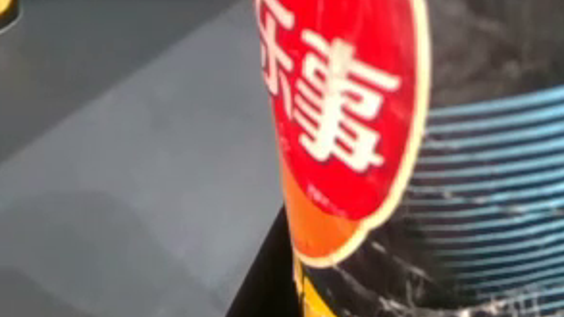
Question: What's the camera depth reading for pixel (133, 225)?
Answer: 28.8 cm.

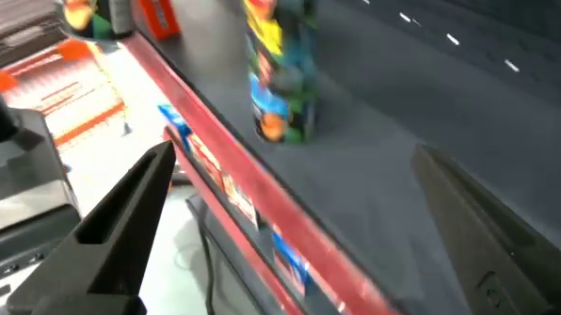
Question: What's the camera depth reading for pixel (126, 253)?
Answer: 8.1 cm.

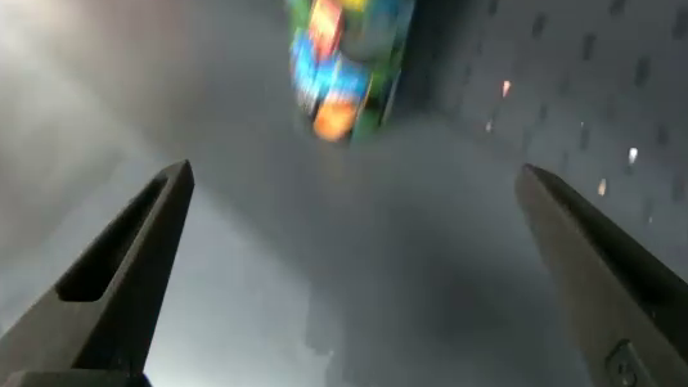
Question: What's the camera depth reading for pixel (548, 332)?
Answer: 23.6 cm.

